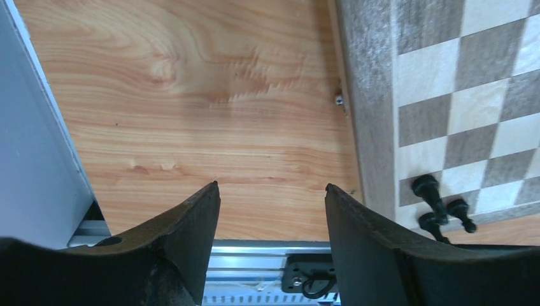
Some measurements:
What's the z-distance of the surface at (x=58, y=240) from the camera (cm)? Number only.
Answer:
24
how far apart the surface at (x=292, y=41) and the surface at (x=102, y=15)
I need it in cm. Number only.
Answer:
10
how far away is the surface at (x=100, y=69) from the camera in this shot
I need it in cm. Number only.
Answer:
16
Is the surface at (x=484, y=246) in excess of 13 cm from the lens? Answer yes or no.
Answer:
Yes.
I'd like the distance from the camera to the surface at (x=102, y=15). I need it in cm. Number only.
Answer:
14
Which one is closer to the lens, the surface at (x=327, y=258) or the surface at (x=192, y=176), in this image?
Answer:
surface at (x=192, y=176)
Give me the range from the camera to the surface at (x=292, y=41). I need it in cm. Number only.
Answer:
15
